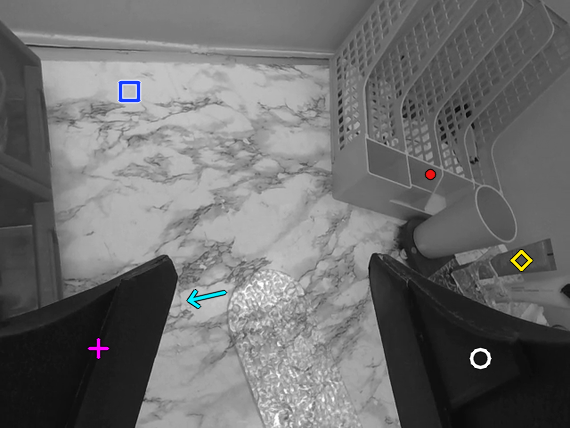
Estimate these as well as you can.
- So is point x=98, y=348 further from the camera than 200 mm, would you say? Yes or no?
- No.
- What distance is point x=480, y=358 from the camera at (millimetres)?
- 66 mm.
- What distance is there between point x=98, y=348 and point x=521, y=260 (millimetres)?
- 553 mm.
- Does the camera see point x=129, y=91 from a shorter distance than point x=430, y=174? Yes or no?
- Yes.
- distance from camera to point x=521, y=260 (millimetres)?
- 490 mm.
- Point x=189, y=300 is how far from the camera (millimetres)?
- 396 mm.
